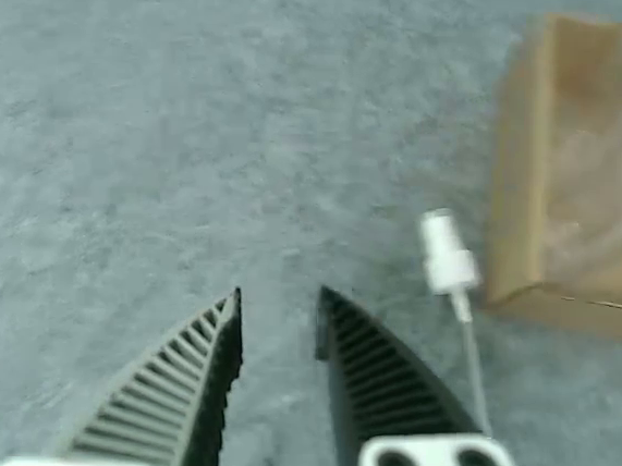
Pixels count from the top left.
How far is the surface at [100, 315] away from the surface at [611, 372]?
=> About 247 mm.
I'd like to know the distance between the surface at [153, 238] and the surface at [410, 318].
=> About 138 mm.
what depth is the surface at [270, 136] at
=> About 279 mm.
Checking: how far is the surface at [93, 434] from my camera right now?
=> About 83 mm.
